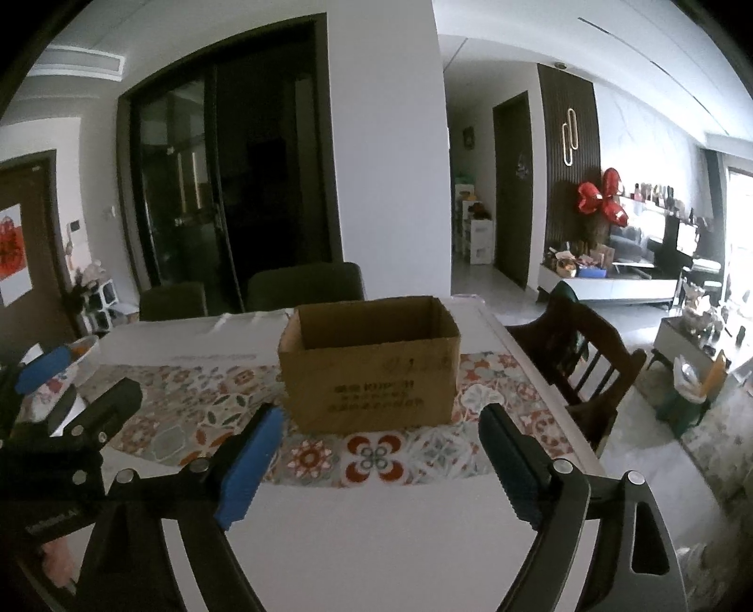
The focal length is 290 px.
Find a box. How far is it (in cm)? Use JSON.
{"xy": [362, 366], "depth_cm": 35.5}
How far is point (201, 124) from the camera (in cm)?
121.5
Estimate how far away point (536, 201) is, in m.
2.28
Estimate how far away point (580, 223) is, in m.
2.14
